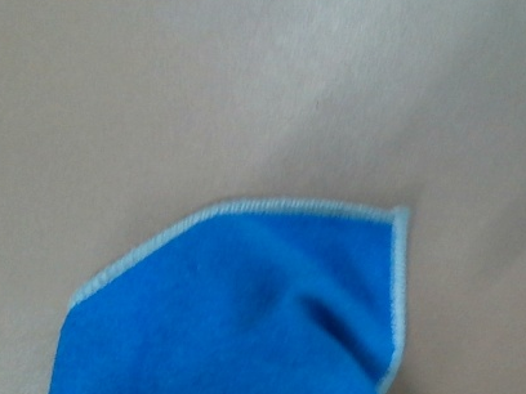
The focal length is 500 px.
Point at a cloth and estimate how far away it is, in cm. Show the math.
Pixel: (239, 344)
Edge pixels: (52, 378), (392, 378)
Span in the image = 392 - 52 = 340 px
True span ≈ 15.1 cm
Distance from the camera = focal length * true span / span in the image = 500 * 15.1 / 340 = 22.2 cm
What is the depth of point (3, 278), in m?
0.219
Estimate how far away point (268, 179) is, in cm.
21.3
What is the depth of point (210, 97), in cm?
20.6
